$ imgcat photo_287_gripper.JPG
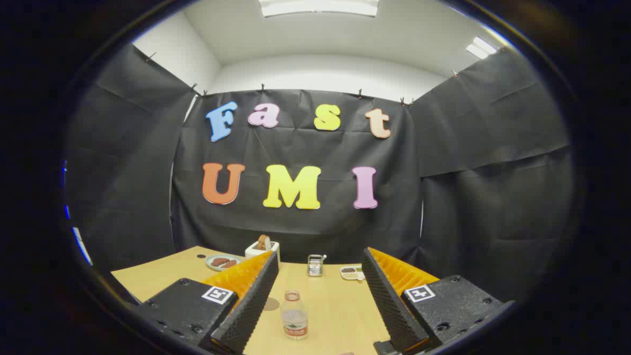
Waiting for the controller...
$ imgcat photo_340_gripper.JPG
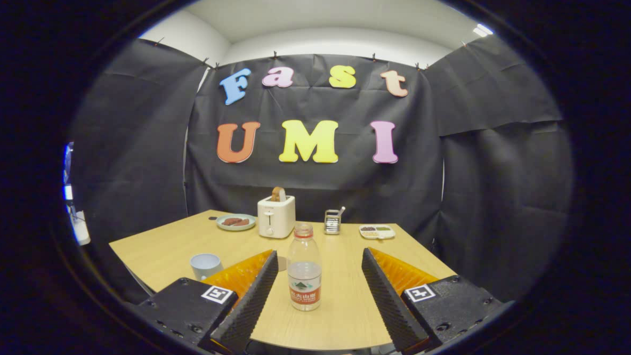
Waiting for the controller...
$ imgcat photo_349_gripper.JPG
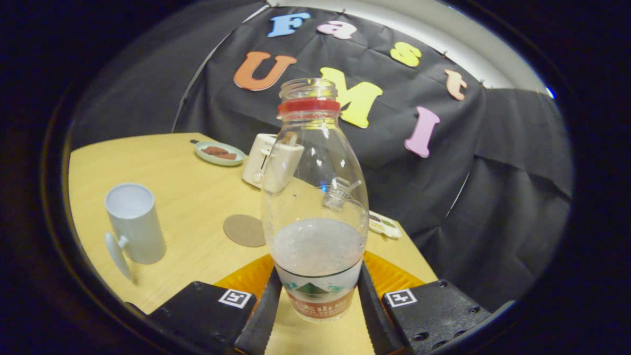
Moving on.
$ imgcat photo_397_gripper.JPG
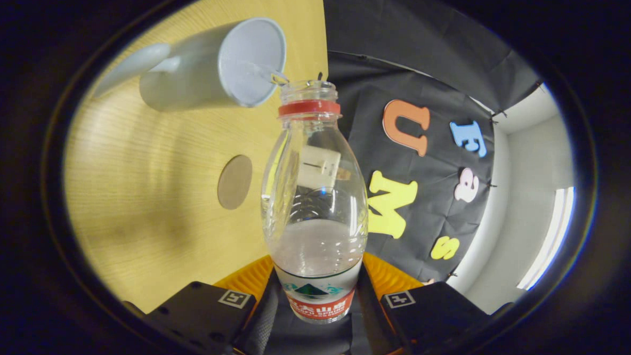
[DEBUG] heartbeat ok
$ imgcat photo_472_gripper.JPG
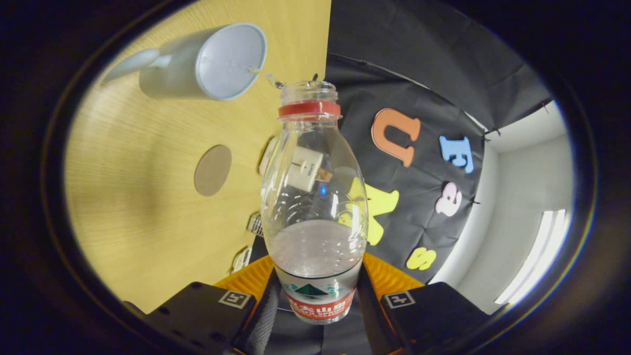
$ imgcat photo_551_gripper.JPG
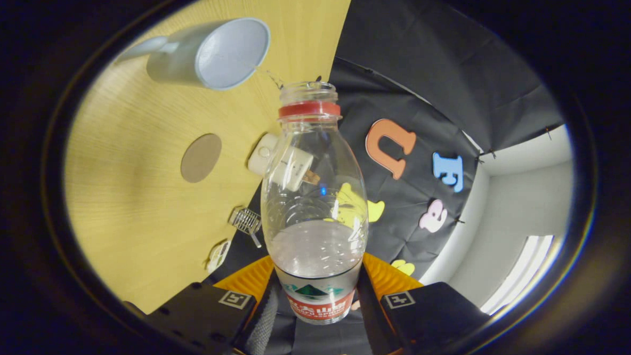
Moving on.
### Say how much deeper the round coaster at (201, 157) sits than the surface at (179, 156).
roughly 56 mm

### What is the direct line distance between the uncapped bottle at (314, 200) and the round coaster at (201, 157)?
roughly 275 mm

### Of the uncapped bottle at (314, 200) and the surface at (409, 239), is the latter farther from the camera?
yes

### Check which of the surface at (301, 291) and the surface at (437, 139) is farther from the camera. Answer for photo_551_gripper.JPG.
the surface at (437, 139)

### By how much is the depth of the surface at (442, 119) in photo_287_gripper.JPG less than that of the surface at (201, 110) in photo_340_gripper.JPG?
258 mm

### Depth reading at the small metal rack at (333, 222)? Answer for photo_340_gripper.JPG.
roughly 723 mm

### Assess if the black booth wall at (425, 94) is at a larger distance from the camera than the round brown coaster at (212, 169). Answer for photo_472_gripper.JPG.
yes

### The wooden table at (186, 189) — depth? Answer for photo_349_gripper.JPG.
roughly 319 mm

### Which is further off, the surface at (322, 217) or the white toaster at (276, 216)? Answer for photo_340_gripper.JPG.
the surface at (322, 217)

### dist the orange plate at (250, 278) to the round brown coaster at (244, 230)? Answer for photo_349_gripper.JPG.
roughly 212 mm

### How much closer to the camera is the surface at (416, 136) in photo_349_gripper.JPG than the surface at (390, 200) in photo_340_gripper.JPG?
203 mm

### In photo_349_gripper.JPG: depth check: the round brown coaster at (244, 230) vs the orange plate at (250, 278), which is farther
the round brown coaster

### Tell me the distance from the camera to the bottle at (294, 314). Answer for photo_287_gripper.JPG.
roughly 273 mm

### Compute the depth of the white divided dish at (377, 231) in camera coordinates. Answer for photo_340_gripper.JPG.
roughly 655 mm

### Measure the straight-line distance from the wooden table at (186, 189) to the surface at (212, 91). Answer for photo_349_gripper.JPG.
roughly 863 mm

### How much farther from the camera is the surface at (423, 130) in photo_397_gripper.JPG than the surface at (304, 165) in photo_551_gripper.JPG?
764 mm

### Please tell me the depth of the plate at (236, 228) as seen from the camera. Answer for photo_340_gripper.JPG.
roughly 639 mm

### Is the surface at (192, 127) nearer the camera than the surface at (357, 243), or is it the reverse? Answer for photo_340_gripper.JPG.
the surface at (357, 243)

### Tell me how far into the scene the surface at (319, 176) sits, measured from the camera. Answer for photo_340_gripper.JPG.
roughly 981 mm

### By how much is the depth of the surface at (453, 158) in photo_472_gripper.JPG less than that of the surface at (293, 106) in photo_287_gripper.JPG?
277 mm

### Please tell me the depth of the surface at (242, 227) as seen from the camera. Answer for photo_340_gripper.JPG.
roughly 645 mm

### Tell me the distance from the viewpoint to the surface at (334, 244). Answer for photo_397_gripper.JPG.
roughly 85 mm

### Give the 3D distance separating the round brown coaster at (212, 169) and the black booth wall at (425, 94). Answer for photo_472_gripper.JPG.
roughly 1305 mm

